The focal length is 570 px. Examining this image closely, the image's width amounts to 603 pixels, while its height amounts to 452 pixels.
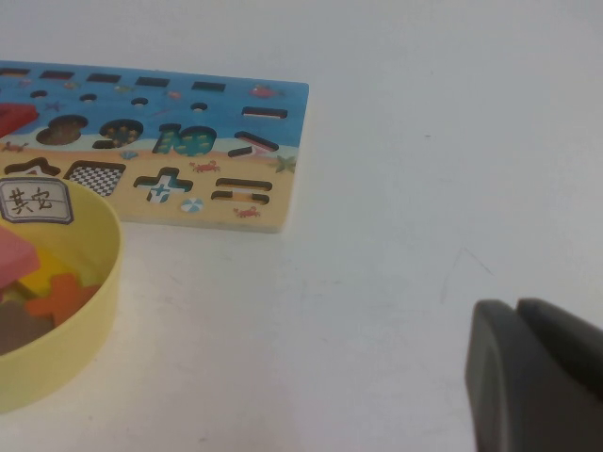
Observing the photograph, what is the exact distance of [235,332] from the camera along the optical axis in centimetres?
28.3

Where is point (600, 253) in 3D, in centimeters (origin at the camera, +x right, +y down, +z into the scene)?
(17.2, 1.2, 32.2)

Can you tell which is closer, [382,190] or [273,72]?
[382,190]

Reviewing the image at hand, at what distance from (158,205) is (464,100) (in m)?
0.256

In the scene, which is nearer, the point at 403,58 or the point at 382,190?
the point at 382,190

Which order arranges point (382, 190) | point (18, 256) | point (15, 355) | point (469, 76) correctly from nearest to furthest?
point (15, 355), point (18, 256), point (382, 190), point (469, 76)

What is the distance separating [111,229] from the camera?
289 mm

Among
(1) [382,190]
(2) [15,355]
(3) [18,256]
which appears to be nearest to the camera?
(2) [15,355]

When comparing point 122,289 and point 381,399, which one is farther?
point 122,289

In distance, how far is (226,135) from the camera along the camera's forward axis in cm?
41.1

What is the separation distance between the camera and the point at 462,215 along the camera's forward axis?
350 millimetres

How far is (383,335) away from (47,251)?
0.188 m

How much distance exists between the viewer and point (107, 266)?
0.951 feet

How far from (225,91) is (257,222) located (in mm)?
164

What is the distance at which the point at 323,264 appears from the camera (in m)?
0.319

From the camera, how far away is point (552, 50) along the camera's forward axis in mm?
513

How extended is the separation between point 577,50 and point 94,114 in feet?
1.368

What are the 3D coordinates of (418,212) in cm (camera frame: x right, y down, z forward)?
(7.7, -1.3, 35.3)

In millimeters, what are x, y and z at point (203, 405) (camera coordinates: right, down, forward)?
(-39, 76, 251)

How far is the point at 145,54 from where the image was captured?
0.520m

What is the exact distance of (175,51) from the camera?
52.4 centimetres

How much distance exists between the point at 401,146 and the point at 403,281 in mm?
136

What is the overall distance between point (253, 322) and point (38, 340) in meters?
0.100
